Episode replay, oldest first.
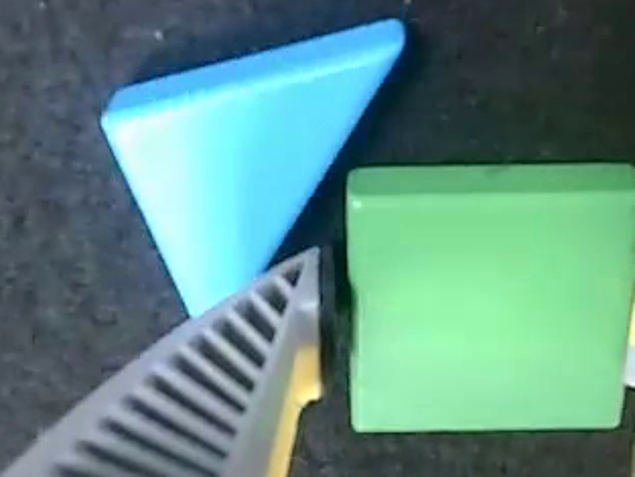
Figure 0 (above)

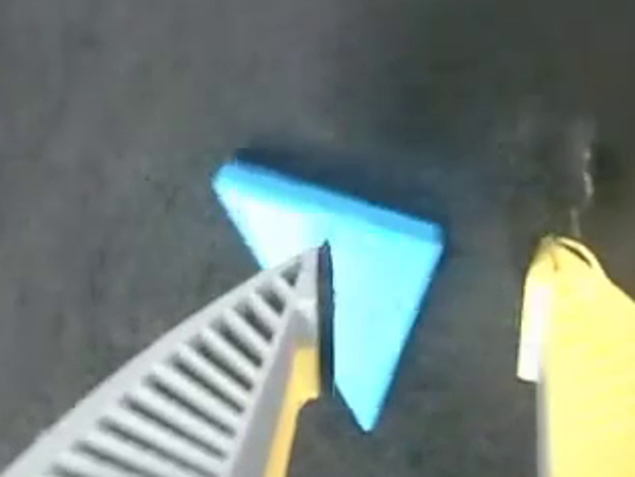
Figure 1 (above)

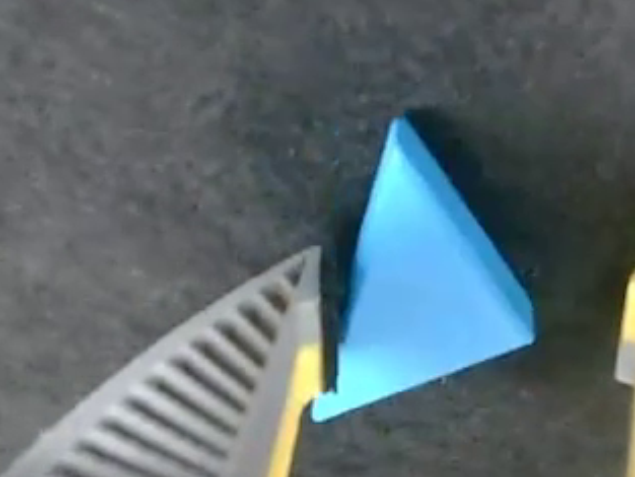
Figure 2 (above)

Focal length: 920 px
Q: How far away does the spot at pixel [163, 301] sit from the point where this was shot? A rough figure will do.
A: 14 centimetres.
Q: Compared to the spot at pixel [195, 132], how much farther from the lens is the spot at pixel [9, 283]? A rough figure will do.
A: 2 centimetres.
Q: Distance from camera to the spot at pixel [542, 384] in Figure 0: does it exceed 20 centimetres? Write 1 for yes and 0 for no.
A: 0
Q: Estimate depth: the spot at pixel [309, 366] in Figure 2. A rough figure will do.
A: 11 centimetres.
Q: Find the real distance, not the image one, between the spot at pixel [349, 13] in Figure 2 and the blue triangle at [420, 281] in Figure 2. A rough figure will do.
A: 4 centimetres.
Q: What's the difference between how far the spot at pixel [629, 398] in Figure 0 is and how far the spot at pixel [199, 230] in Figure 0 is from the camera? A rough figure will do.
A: 2 centimetres.
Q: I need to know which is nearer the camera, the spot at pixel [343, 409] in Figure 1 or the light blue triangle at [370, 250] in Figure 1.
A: The light blue triangle at [370, 250] in Figure 1.
